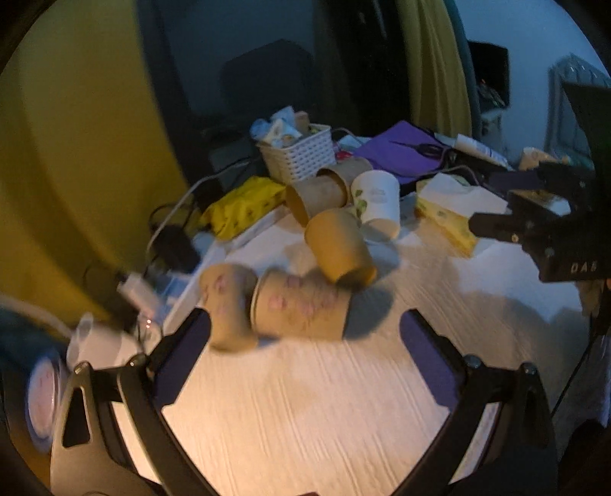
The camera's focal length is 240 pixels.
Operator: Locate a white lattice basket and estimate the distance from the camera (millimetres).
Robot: column 302, row 157, 338 mm
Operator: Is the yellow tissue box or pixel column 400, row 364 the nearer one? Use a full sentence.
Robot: In this photo, of the yellow tissue box and pixel column 400, row 364, the one closer to the camera is pixel column 400, row 364.
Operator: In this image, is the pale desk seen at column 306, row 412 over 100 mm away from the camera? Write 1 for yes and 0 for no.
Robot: 1
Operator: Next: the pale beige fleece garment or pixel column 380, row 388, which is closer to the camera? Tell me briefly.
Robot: I can't spot any pale beige fleece garment.
